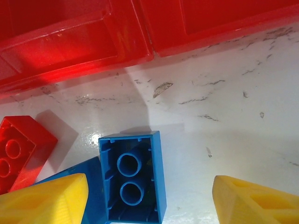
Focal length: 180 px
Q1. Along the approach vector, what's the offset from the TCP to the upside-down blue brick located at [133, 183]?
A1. 0.3 inches.

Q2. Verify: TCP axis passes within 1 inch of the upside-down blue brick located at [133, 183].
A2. Yes.

